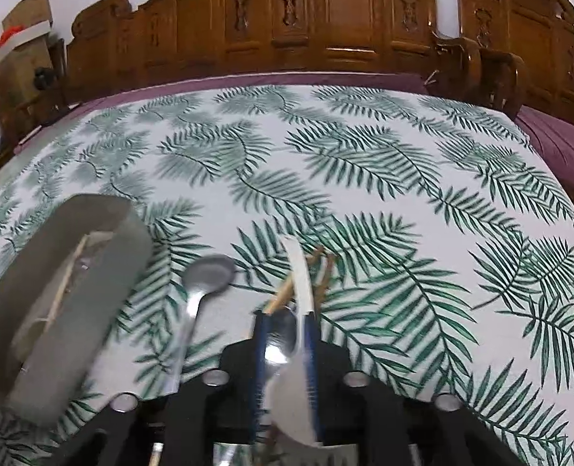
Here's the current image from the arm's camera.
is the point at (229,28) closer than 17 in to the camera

no

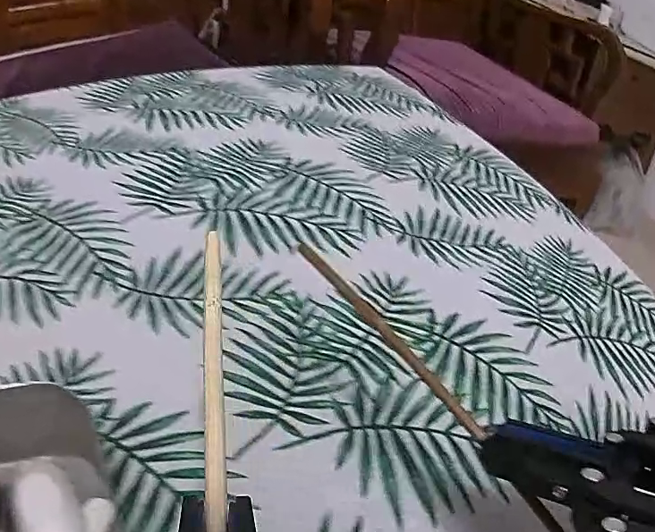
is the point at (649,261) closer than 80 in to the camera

yes

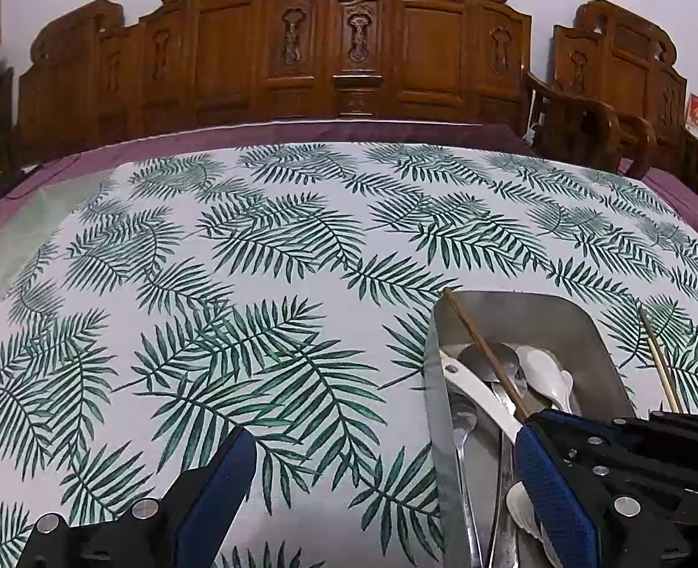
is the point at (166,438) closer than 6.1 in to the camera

no

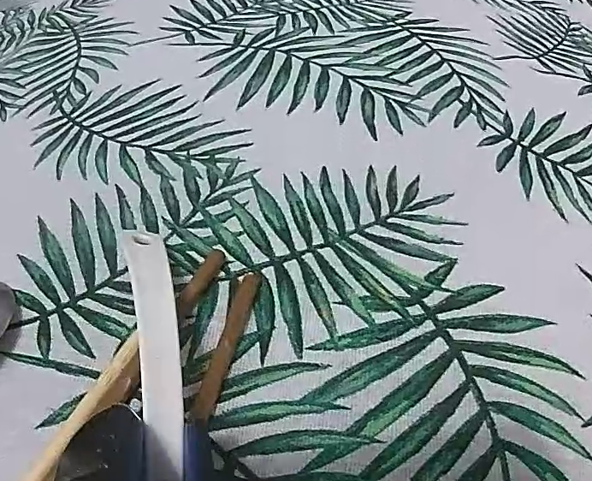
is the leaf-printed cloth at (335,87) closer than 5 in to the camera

no

